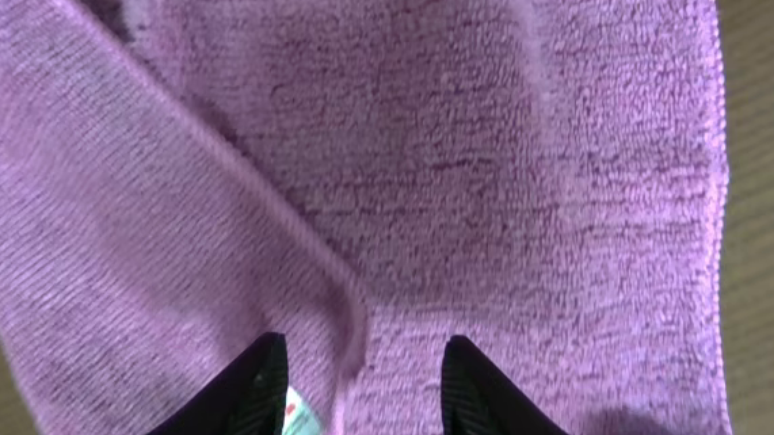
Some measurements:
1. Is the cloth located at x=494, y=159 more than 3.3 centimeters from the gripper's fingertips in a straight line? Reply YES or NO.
YES
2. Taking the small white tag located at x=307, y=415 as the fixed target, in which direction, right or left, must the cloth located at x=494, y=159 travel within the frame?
left
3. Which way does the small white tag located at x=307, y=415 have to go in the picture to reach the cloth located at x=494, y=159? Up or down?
up
